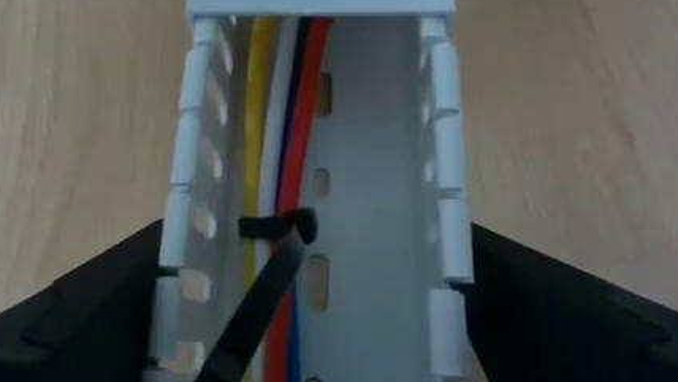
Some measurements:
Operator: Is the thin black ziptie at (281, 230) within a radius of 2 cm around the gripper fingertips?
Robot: Yes.
